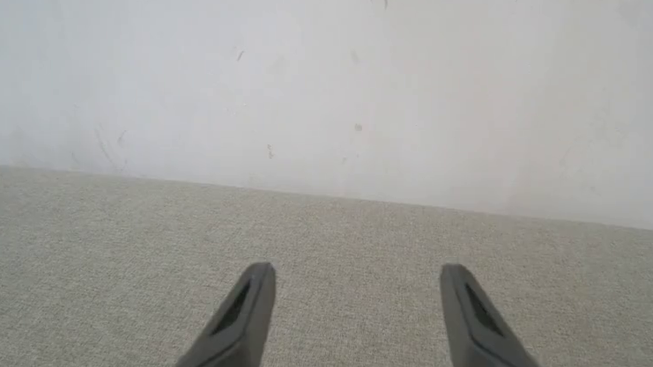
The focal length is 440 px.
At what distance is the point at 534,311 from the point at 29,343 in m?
0.351

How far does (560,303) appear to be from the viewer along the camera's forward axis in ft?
1.078

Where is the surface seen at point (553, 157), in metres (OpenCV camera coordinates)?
(0.289, -0.033, 0.543)

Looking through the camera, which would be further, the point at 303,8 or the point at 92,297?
the point at 303,8

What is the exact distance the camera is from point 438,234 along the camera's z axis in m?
0.418

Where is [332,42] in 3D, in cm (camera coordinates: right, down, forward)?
(0.7, -16.9, 54.3)

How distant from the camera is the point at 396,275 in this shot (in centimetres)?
35.1

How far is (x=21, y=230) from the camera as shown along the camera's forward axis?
406 mm

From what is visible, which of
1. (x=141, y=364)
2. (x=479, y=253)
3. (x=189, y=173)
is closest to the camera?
(x=141, y=364)

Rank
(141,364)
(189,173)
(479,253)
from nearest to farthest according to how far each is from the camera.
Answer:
(141,364) < (479,253) < (189,173)

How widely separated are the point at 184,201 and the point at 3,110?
0.427 m

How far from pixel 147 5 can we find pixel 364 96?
29.1cm

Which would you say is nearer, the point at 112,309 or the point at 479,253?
the point at 112,309

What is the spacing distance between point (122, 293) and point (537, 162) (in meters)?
0.490

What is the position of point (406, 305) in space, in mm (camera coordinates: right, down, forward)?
(59, 92, 318)

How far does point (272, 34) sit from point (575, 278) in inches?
16.96

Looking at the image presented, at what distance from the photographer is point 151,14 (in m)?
0.577

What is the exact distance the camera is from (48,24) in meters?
0.614

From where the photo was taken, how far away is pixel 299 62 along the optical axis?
56.3 centimetres

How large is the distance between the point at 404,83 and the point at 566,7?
7.56 inches

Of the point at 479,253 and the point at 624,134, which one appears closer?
the point at 479,253

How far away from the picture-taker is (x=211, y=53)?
582 mm

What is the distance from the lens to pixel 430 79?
1.754 feet
